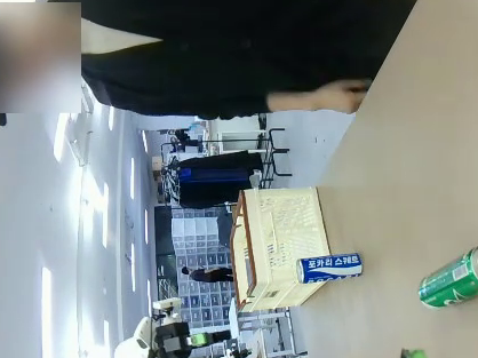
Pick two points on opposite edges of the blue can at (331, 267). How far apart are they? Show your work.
Actual size ≈ 13.3 cm
Edge pixels: (299, 272), (361, 264)
Size in pixels = √((361 − 299)² + (272 − 264)²) = 63 px
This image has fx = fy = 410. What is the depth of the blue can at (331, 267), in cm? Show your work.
Distance from the camera = focal length × actual size ÷ size in pixels = 410 × 13.3 ÷ 63 = 86.6 cm
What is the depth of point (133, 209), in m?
5.569
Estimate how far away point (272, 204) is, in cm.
106.6
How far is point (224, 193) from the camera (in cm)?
562.0
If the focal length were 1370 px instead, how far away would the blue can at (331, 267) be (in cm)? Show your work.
Distance from the camera = focal length × actual size ÷ size in pixels = 1370 × 13.3 ÷ 63 = 289.2 cm
